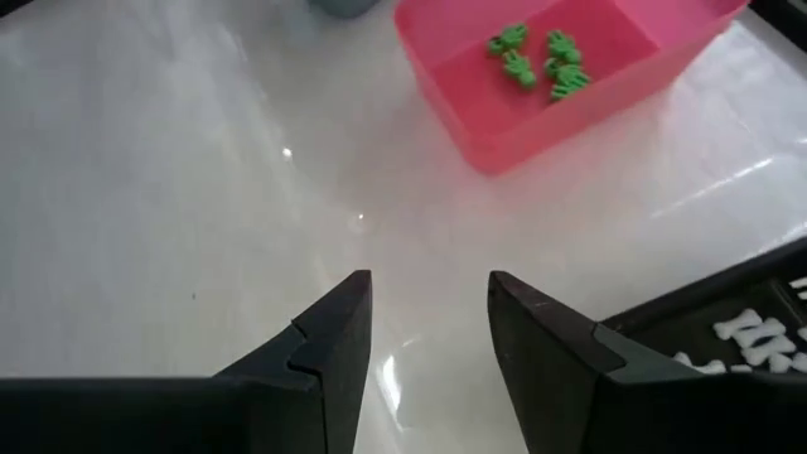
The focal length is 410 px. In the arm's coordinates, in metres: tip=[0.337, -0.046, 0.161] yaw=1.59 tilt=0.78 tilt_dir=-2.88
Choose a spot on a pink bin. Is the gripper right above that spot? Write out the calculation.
Pink bin: at (639, 37)
Spot straight below the gripper: (478, 354)
Offset right in the picture ≈ 0.135 m
Offset up in the picture ≈ 0.225 m
Picture right, in the arm's axes = (cos(yaw), sin(yaw)) = (cos(1.59), sin(1.59)) = (-0.019, 1.000)
Picture up, in the arm's axes = (-sin(yaw), cos(yaw)) = (-1.000, -0.019)
Move = offset right × picture right + offset up × picture up = 0.135 × (-0.019, 1.000) + 0.225 × (-1.000, -0.019) = (-0.228, 0.131) m
New position = tip + move = (0.337, -0.046) + (-0.228, 0.131) = (0.109, 0.085) m
Distance to move = √((-0.228)² + 0.131²) = 0.263 m
Lined up (within 0.02 m)? 0.263 ≥ 0.02, so no
